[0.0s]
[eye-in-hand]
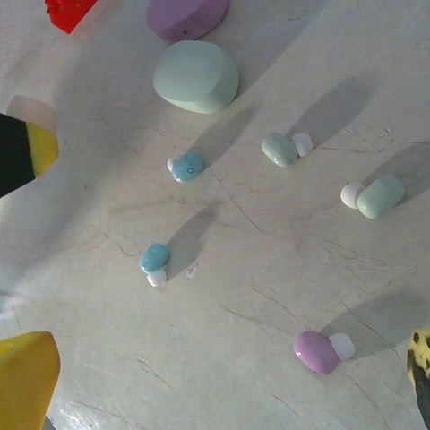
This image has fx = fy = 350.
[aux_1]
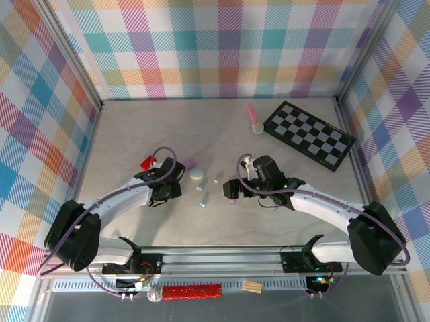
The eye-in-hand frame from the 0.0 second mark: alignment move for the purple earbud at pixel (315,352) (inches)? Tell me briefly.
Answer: Correction is 1.6 inches to the right and 2.2 inches down.
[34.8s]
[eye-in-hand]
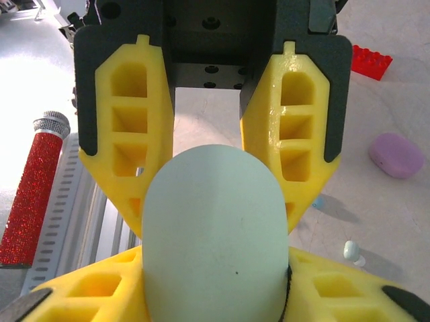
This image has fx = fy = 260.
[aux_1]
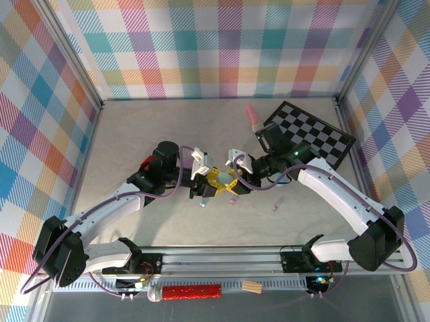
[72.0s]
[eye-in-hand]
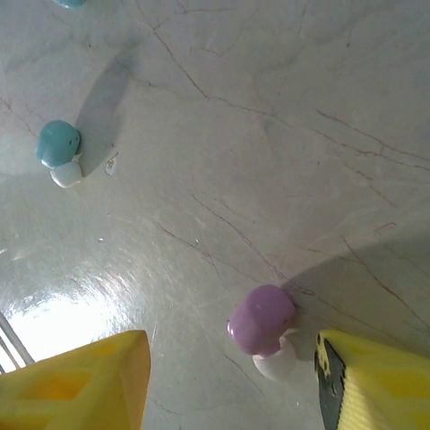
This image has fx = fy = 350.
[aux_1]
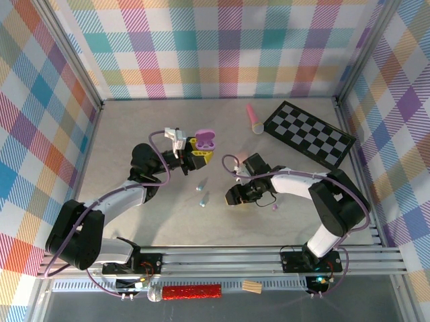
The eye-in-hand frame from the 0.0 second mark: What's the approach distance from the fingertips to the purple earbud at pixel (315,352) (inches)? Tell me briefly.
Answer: 2.0 inches or so.
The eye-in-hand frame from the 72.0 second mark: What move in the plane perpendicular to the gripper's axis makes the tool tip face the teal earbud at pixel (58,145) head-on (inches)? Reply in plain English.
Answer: 2.7 inches to the left and 1.4 inches up to line up with the teal earbud at pixel (58,145).
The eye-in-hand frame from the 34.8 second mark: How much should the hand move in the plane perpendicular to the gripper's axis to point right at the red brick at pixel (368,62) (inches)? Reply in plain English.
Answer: 9.2 inches to the right and 1.3 inches up, then it's aligned.
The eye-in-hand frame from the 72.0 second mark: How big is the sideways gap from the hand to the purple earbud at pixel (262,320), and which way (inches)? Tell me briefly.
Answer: It comes to 0.3 inches to the right.
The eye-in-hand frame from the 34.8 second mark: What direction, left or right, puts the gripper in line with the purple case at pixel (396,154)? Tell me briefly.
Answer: Right, that's it.
